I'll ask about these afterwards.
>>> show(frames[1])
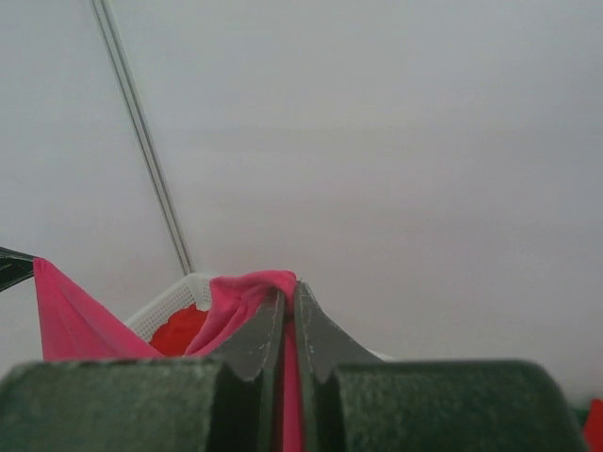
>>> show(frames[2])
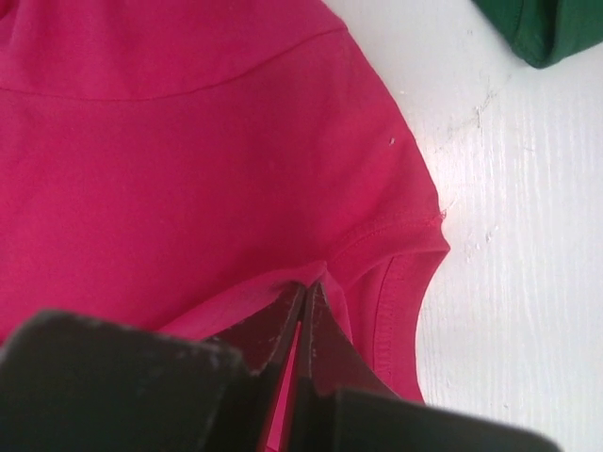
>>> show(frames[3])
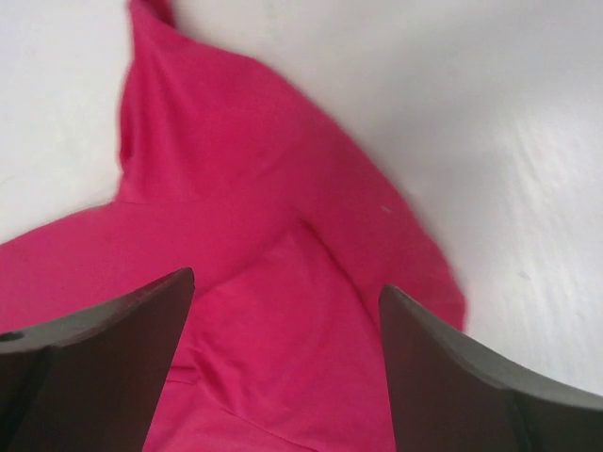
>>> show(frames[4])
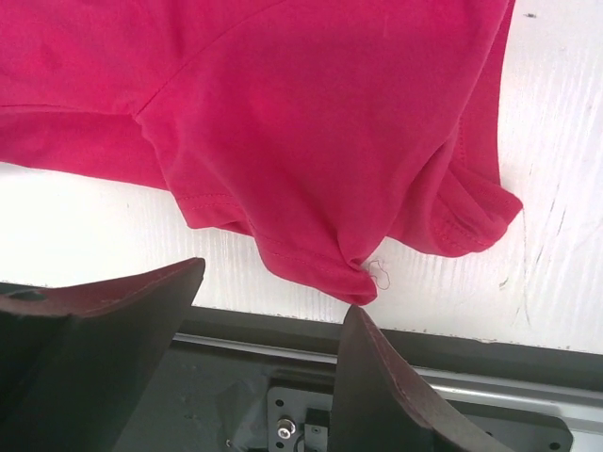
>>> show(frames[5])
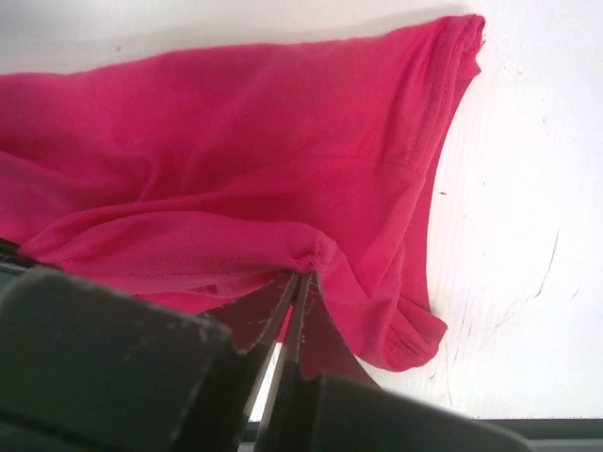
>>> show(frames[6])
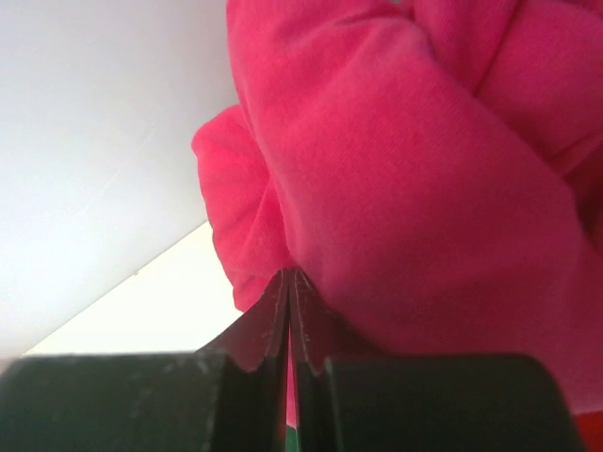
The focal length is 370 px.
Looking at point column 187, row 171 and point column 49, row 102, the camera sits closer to point column 49, row 102.
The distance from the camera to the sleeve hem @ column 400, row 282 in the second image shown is 245 millimetres.
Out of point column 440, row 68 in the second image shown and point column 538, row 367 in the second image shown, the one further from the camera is point column 538, row 367 in the second image shown.
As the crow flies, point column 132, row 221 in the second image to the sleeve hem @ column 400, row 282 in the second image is 184 millimetres.
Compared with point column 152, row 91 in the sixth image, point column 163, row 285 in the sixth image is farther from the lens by 264 millimetres.
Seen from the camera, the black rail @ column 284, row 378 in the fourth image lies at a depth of 275 millimetres.
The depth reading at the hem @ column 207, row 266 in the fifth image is 205 millimetres.
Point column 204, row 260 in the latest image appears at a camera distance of 422 millimetres.
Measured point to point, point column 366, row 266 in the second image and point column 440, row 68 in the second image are 129 millimetres apart.
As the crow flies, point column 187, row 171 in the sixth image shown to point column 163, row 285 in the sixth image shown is 238 millimetres.
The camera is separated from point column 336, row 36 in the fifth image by 221 millimetres.
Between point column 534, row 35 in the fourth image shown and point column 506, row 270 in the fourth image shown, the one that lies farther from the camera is point column 506, row 270 in the fourth image shown.
